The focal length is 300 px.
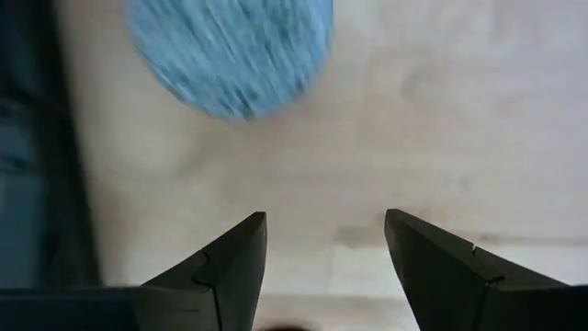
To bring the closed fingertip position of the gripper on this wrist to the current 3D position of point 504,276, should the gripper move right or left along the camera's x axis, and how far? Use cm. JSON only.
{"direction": "right", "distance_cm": 3.2}

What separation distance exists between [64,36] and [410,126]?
0.16 m

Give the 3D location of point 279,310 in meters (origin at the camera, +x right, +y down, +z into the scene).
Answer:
(-0.011, 0.089, 0.187)

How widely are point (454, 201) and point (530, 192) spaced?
41 millimetres

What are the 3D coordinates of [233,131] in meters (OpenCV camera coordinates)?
(-0.031, -0.018, 0.146)

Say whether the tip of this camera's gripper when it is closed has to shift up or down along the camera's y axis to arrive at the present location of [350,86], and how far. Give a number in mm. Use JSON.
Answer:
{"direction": "up", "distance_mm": 56}

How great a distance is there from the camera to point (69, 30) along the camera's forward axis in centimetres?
13.0

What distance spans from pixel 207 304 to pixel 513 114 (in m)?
0.16

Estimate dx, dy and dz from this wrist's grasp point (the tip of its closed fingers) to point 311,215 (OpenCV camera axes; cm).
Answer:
(-0.2, 0.7, 5.3)

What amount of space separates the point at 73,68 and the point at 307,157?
0.380 feet

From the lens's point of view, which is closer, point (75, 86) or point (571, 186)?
point (75, 86)

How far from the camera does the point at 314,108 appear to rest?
136 mm

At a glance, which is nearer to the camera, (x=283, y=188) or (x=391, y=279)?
(x=283, y=188)

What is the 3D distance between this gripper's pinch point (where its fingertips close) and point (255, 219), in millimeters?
27

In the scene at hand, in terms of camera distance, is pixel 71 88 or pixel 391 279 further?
pixel 391 279

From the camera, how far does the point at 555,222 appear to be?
0.547ft

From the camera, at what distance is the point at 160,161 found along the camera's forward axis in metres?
0.15

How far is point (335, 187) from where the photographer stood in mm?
154

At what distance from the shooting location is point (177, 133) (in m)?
0.15

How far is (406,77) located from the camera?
0.453 ft

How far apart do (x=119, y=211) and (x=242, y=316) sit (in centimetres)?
12.0

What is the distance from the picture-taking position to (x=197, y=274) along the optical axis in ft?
0.20

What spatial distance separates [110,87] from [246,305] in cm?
12.1

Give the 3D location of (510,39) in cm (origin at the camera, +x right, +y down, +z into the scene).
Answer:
(9.6, -5.8, 13.2)

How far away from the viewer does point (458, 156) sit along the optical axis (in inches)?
5.98
